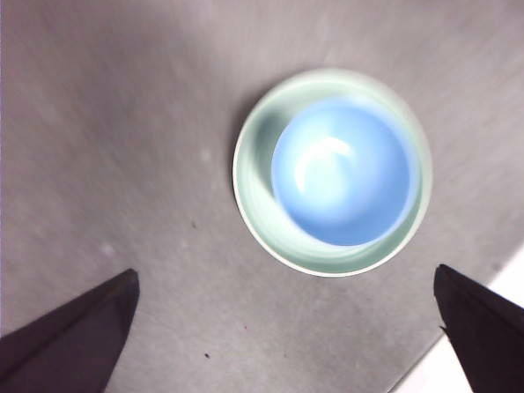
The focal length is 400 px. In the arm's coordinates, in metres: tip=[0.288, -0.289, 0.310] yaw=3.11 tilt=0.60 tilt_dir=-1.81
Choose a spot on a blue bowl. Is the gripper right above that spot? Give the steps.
Blue bowl: pixel (347, 176)
Spot straight below the gripper: (250, 274)
Gap right in the image ~ 0.099 m
Gap up in the image ~ 0.099 m
Image right, in the arm's axes = (cos(yaw), sin(yaw)) = (cos(3.11), sin(3.11)) = (-1.000, 0.032)
Image up, in the arm's axes = (-sin(yaw), cos(yaw)) = (-0.032, -1.000)
Move = gap right * image right + gap up * image up = 0.099 * (-1.000, 0.032) + 0.099 * (-0.032, -1.000) = (-0.102, -0.096) m
Target = tip + move = (0.288, -0.289) + (-0.102, -0.096) = (0.186, -0.385) m
Distance to move = sqrt((-0.102)**2 + (-0.096)**2) = 0.140 m
Lined up (within 0.02 m)? 0.140 >= 0.02, so no
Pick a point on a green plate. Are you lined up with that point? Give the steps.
Green plate: pixel (288, 243)
Spot straight below the gripper: (250, 274)
Gap right in the image ~ 0.037 m
Gap up in the image ~ 0.030 m
Image right, in the arm's axes = (cos(yaw), sin(yaw)) = (cos(3.11), sin(3.11)) = (-1.000, 0.032)
Image up, in the arm's axes = (-sin(yaw), cos(yaw)) = (-0.032, -1.000)
Move = gap right * image right + gap up * image up = 0.037 * (-1.000, 0.032) + 0.030 * (-0.032, -1.000) = (-0.038, -0.029) m
Target = tip + move = (0.288, -0.289) + (-0.038, -0.029) = (0.250, -0.318) m
Distance to move = sqrt((-0.038)**2 + (-0.029)**2) = 0.048 m
Lined up (within 0.02 m)? 0.048 >= 0.02, so no
